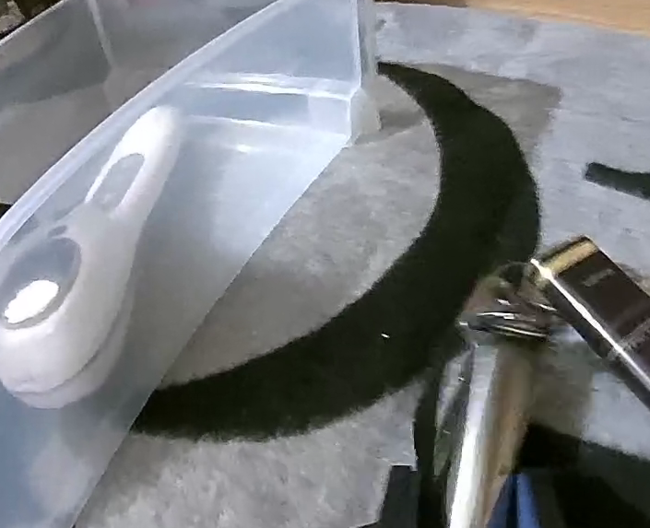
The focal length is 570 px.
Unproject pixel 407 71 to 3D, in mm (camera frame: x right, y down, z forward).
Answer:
(36, -94, 263)

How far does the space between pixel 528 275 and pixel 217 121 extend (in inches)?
3.82

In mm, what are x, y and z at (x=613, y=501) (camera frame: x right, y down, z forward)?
(64, 54, 109)

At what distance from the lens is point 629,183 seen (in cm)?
18.5

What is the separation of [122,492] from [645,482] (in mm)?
134

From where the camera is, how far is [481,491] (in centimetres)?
10.1

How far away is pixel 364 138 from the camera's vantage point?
0.758 ft

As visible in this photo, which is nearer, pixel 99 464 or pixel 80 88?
pixel 99 464

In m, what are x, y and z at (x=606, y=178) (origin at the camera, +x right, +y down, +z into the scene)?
(0.101, -0.034, 0.189)

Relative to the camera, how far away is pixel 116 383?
146mm

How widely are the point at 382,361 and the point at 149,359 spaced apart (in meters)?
0.066

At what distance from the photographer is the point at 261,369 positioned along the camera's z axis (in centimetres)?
15.7

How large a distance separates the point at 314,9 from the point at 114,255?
10.2cm

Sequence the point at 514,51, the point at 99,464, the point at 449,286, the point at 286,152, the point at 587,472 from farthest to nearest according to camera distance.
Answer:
the point at 514,51 > the point at 286,152 > the point at 449,286 > the point at 99,464 > the point at 587,472

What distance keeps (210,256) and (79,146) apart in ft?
0.211

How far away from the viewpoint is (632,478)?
11.2cm

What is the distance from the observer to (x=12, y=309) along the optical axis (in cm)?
10.8

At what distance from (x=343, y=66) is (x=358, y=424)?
0.136 metres

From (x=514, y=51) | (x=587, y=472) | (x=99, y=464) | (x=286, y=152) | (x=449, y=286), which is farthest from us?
(x=514, y=51)

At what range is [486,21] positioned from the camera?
29.5 centimetres

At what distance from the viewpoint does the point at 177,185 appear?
0.490 ft

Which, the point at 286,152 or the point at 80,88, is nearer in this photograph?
the point at 286,152
